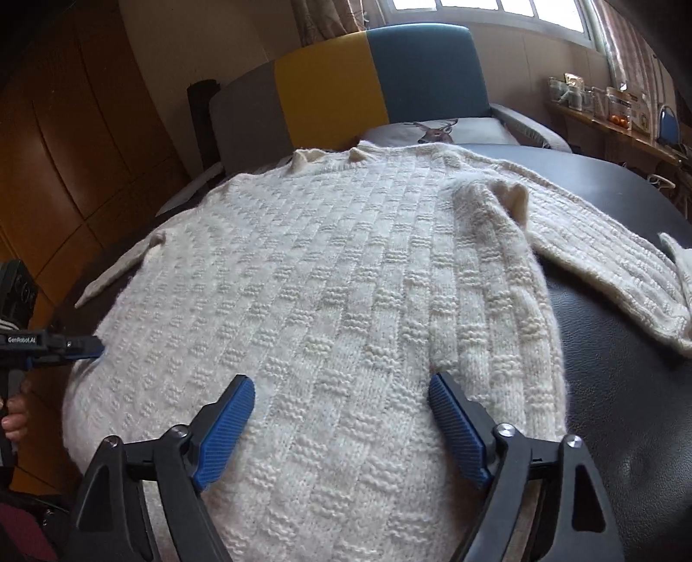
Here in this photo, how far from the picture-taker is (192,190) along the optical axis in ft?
2.889

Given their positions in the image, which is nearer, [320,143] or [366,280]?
[366,280]

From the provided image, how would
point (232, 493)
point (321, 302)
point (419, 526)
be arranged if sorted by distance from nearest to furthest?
point (419, 526)
point (232, 493)
point (321, 302)

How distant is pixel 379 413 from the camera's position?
0.105m

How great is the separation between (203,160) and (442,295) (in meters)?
1.378

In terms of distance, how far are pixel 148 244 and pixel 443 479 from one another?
49.7 centimetres

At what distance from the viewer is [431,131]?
62.0cm

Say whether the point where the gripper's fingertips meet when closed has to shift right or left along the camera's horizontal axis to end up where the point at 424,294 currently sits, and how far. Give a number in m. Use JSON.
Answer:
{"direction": "right", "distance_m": 0.046}

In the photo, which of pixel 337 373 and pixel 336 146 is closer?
pixel 337 373

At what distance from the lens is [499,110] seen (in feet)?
1.934

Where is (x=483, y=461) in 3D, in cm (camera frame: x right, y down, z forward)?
(4.3, 4.7, 6.1)

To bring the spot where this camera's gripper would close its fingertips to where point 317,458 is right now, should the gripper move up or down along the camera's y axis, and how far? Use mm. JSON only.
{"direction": "down", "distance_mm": 28}

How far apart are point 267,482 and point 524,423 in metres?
0.109

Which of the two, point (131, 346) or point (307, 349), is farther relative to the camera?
point (131, 346)

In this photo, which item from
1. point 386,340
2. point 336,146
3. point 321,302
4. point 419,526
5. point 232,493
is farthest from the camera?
point 336,146

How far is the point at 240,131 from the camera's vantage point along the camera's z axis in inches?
35.90

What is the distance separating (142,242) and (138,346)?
347mm

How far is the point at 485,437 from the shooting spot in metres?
0.067

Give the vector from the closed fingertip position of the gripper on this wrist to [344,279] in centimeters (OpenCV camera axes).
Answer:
(0.2, -5.1, 4.3)

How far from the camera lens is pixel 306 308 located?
0.538ft

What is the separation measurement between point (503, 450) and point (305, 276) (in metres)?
0.159

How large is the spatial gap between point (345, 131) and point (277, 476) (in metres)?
1.013

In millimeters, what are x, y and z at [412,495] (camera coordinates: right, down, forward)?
(27, 70, 76)

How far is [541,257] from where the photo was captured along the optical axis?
15.0 cm

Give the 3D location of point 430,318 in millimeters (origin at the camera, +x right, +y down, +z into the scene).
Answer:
(47, 8, 133)

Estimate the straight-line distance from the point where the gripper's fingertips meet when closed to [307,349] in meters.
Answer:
0.025

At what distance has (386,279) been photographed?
163 millimetres
